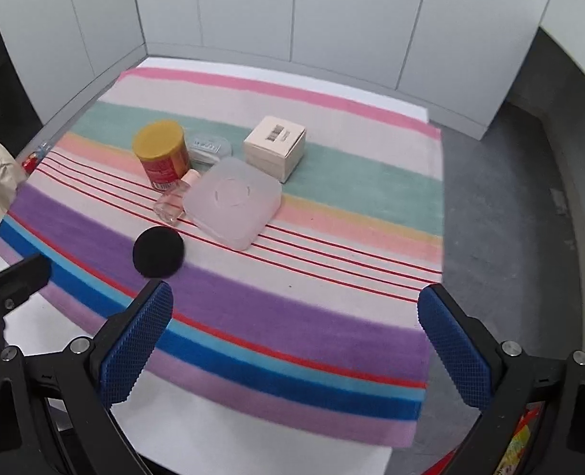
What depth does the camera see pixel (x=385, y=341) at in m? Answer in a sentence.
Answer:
The camera is 0.243 m from pixel (x=385, y=341).
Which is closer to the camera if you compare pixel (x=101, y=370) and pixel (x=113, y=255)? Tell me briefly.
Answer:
Going with pixel (x=101, y=370).
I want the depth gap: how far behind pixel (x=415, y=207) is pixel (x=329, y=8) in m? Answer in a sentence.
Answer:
That's about 0.514 m.
